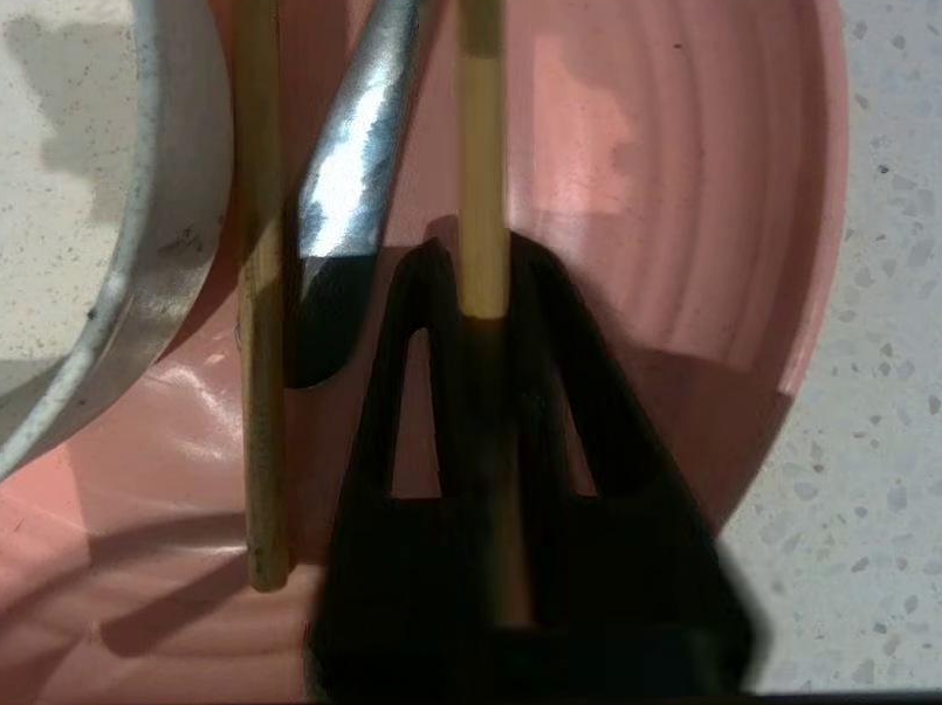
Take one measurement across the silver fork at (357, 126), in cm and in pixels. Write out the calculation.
Real size ≈ 1.4 cm
Endpoints: (326, 120), (403, 137)
Apparent size = √((403 − 326)² + (137 − 120)²) = 79 px
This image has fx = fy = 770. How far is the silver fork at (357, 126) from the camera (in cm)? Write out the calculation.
Depth = focal length × real size / apparent size = 770 × 1.4 / 79 = 13.6 cm
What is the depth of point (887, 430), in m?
0.149
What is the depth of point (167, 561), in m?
0.144
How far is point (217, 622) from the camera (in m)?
0.140
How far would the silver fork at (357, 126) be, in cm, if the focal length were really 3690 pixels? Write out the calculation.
Depth = focal length × real size / apparent size = 3690 × 1.4 / 79 = 65.4 cm
